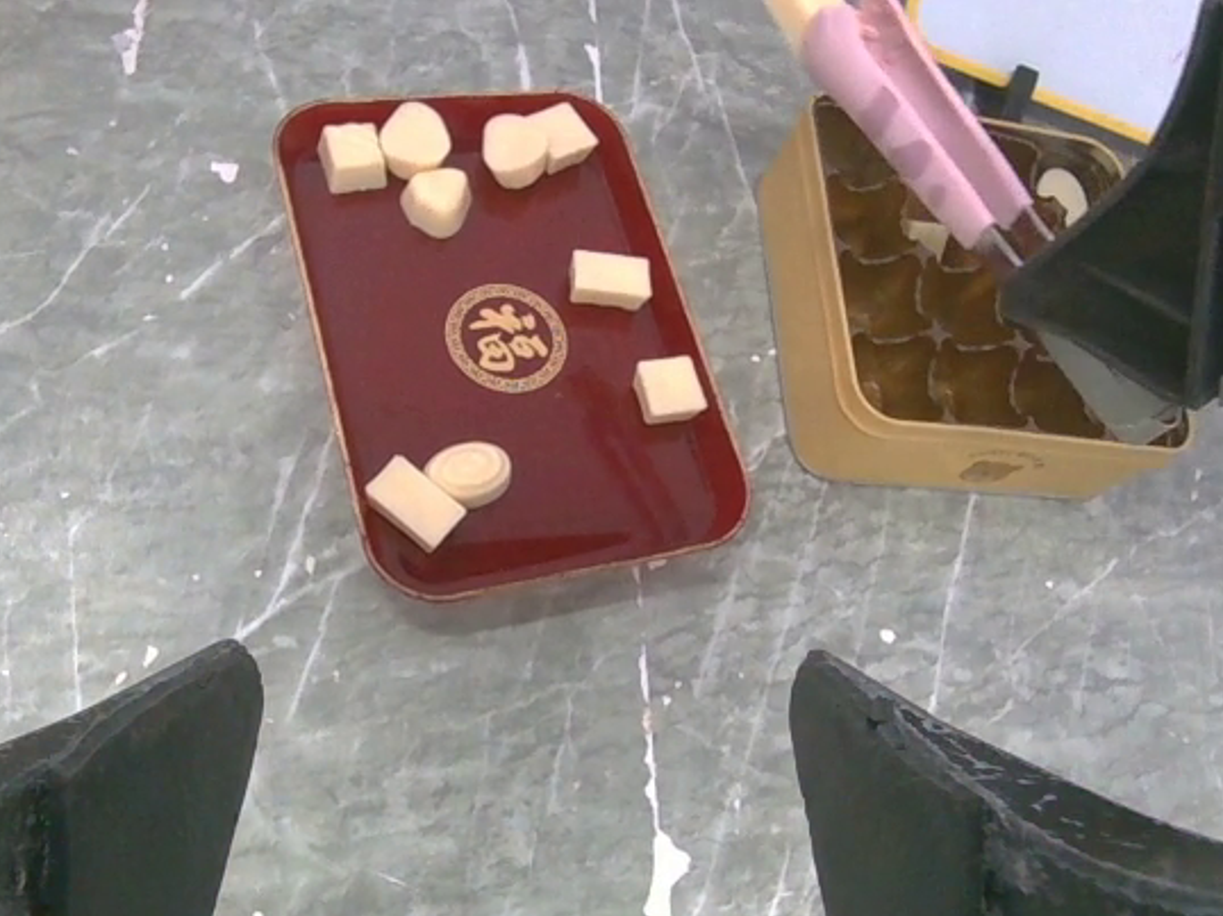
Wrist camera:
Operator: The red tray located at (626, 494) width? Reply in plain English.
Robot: The red tray located at (626, 494) measures 16.7 centimetres across.
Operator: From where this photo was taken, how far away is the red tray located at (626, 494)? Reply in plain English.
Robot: Measured from the camera, the red tray located at (626, 494) is 43.1 centimetres away.
